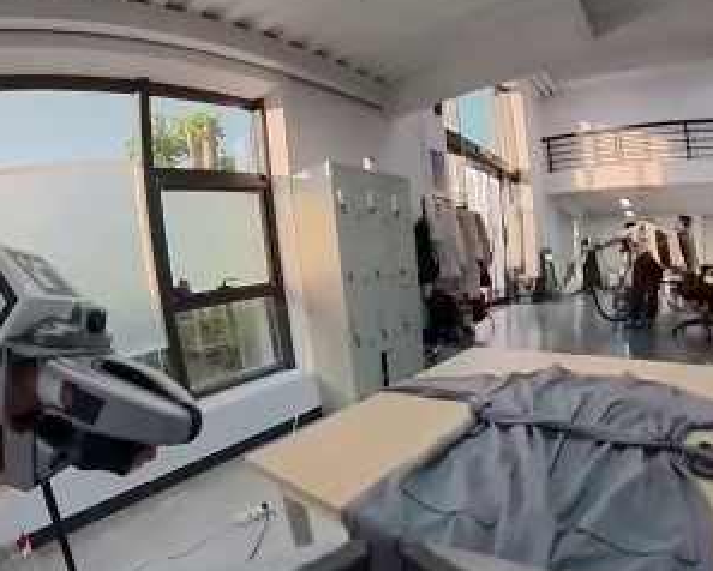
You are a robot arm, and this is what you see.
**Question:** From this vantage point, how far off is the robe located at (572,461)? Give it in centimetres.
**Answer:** Around 46.2 centimetres

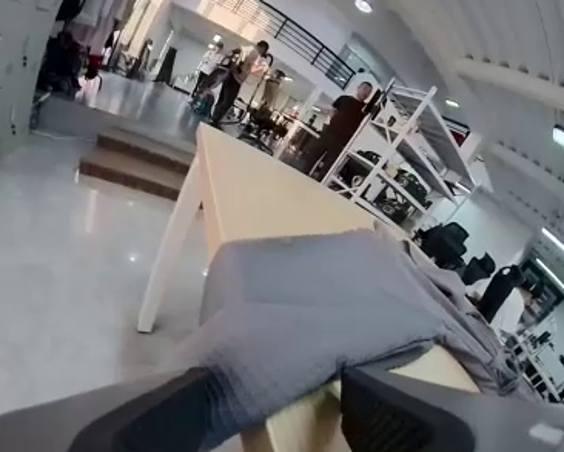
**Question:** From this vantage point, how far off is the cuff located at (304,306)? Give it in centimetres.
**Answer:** Around 13.5 centimetres

